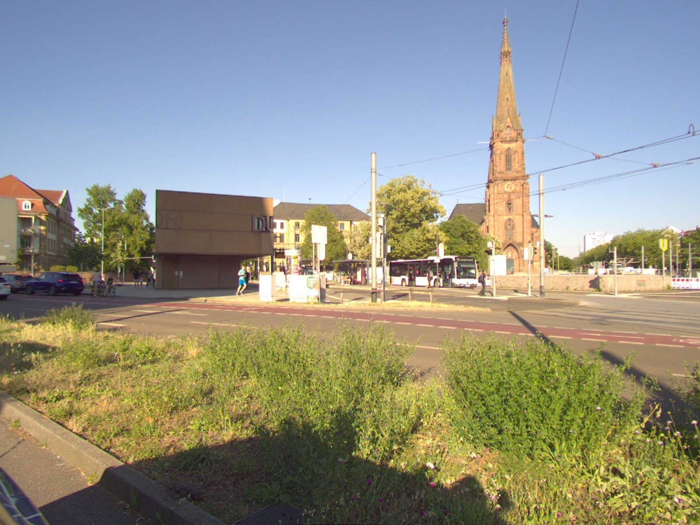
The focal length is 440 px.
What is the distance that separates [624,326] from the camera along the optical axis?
12.7 metres

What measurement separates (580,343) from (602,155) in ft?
28.2

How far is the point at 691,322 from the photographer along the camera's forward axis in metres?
13.7

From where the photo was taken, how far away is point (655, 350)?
28.5 ft

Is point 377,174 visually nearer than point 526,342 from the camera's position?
No

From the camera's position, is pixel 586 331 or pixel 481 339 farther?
pixel 586 331

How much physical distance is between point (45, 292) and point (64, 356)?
26.5m

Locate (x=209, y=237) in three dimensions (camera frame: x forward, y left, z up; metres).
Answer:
(34.43, 11.13, 1.94)

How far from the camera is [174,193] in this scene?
33.4 metres

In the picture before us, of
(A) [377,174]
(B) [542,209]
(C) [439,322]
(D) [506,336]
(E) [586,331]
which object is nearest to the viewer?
(D) [506,336]

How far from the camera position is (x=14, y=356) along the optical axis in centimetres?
653

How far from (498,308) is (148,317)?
1450 centimetres

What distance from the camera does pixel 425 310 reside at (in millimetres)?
16899

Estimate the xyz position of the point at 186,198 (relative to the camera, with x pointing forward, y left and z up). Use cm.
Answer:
(3378, 1276, 485)

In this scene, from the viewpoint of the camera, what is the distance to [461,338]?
33.2 ft

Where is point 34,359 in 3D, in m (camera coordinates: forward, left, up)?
(6.93, 5.06, -1.51)

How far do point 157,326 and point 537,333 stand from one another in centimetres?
1041

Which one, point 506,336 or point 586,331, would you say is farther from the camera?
point 586,331

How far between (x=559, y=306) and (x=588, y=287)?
65.3 feet

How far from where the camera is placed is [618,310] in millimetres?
18188

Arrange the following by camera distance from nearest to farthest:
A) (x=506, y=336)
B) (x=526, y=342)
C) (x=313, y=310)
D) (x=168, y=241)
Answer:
(x=526, y=342), (x=506, y=336), (x=313, y=310), (x=168, y=241)

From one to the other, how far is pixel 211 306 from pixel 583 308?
17068 millimetres

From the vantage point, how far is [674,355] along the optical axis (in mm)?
8064
